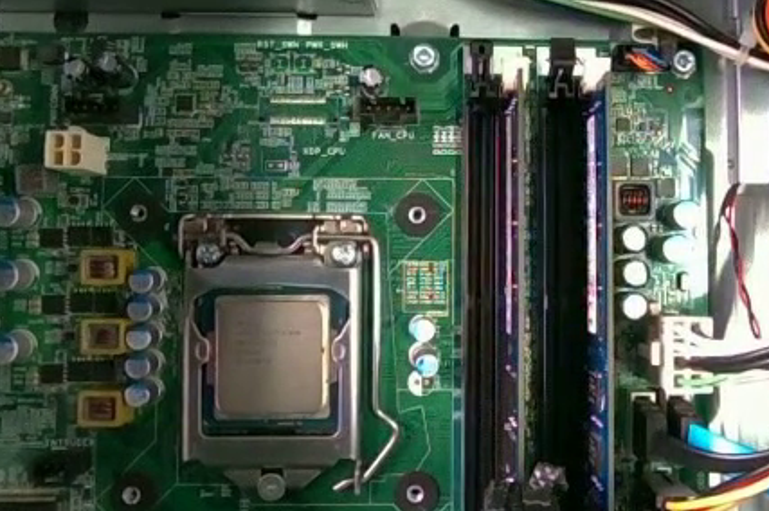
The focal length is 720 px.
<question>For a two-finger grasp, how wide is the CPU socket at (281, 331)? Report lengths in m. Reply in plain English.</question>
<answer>The real-world width of the CPU socket at (281, 331) is close to 0.049 meters.</answer>
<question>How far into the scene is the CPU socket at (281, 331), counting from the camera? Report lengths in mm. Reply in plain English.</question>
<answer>The camera sees the CPU socket at (281, 331) at a depth of 187 millimeters.</answer>
